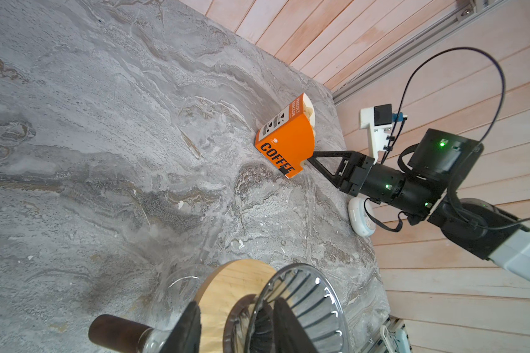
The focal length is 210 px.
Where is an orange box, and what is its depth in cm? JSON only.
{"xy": [285, 138], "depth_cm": 39.4}
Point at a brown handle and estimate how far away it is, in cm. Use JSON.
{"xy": [114, 332], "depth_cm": 17.3}
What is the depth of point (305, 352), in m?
0.064
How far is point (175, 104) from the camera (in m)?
0.341
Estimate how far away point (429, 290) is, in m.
0.599
